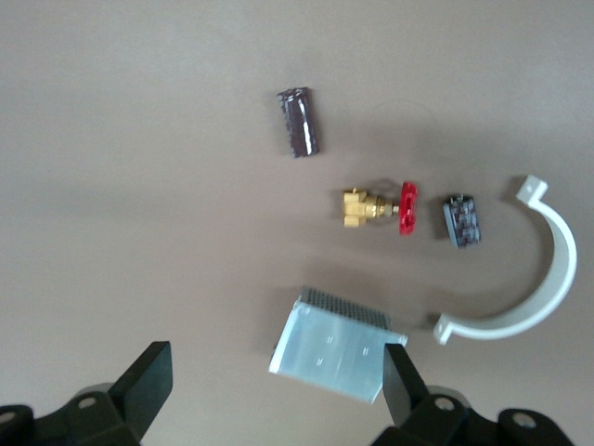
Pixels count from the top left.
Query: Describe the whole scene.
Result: Several loose parts lie spread out on a plain greyish-beige surface: two dark cylindrical pieces, a brass fitting with a red handle, a silver metal box with a perforated side, and a white C-shaped piece. The two black fingers of a gripper come in from the bottom edge of the photo.
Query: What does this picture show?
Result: A black robot gripper is above a plain greyish surface with a few hardware and electronic parts scattered on it, including a brass valve and a silver metal box.
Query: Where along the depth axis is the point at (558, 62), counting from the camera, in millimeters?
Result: 324 millimetres.
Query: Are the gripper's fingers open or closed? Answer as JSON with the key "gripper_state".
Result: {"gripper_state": "open"}
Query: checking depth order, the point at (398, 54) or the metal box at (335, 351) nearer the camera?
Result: The point at (398, 54).
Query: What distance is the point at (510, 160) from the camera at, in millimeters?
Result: 355 millimetres.
